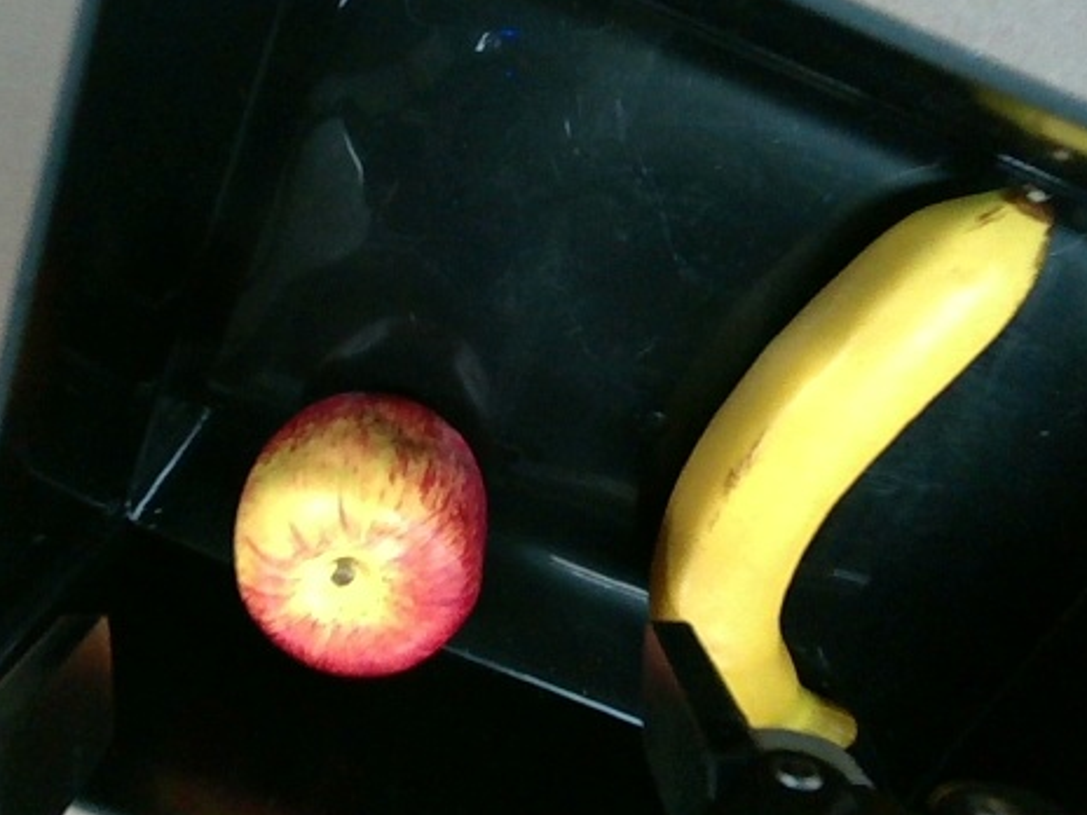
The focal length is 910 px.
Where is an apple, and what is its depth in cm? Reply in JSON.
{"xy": [361, 525], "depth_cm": 23.1}
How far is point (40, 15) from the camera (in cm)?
26.2
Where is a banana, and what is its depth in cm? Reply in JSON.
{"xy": [898, 326], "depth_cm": 22.7}
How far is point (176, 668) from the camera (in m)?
0.275
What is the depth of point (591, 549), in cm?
30.1
